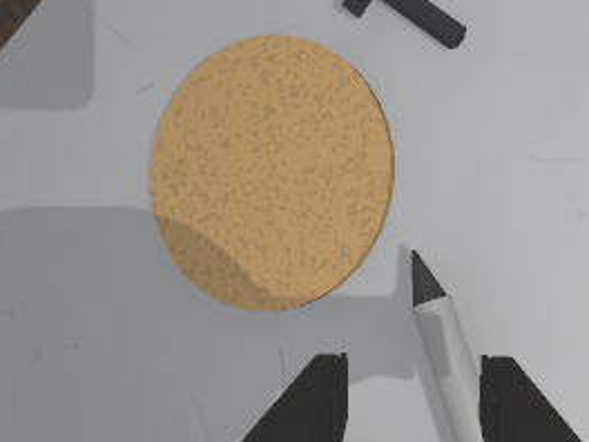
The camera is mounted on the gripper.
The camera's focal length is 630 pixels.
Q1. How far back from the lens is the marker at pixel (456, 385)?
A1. About 179 millimetres

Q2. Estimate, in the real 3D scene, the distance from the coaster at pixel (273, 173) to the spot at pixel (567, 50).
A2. About 105 millimetres

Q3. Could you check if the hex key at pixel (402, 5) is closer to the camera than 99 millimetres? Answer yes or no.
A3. No

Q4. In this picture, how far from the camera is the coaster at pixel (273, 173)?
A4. About 225 millimetres

